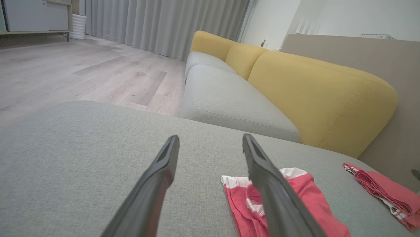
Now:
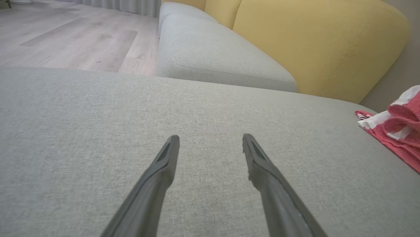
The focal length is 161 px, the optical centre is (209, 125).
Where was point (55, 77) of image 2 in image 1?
[125, 114]
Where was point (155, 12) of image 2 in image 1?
[183, 57]
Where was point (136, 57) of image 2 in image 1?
[164, 94]
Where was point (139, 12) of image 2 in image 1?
[170, 56]
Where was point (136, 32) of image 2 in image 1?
[165, 73]
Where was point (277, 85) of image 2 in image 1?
[281, 134]
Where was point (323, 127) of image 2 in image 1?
[308, 172]
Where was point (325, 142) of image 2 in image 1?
hidden
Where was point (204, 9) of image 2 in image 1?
[225, 59]
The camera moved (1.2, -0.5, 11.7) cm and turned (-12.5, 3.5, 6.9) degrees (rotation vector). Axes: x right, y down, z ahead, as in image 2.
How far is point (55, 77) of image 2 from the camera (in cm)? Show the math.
Same point in image 1: (125, 114)
Lens distortion: too large to triangulate
Depth ~ 25.1 cm
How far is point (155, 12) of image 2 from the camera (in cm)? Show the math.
Same point in image 1: (183, 57)
Lens distortion: small
Without the rotation = (183, 57) rotated by (12.5, -3.5, -6.9) degrees = (157, 14)
Parallax in x = 157 - 155 = 2 px, too small to triangulate
Depth ~ 293.3 cm
